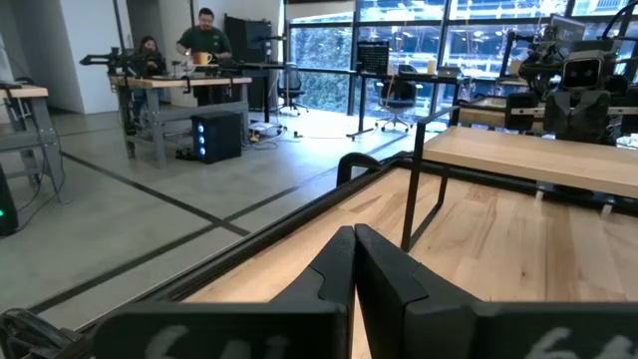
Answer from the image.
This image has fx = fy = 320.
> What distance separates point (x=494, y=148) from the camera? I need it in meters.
0.41 m from the camera.
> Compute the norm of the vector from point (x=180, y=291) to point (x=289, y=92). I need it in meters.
Approximately 4.94 m.
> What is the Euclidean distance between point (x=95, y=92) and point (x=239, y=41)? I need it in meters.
2.50 m or so.
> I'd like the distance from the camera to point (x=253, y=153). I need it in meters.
It's 3.63 m away.
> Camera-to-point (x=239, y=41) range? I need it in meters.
Point (x=239, y=41) sits about 3.93 m away.
